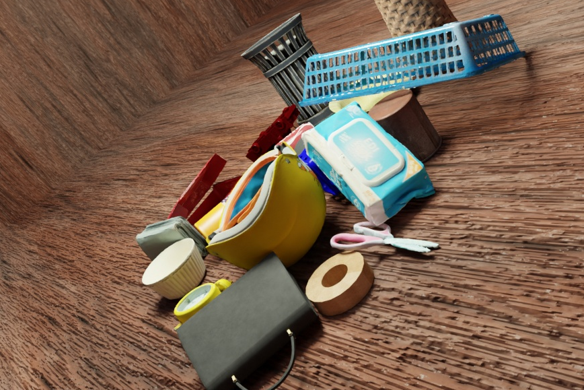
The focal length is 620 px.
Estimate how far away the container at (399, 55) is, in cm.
113.2
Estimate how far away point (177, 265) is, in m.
1.11
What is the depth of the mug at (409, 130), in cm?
105.7
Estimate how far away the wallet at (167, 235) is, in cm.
122.9
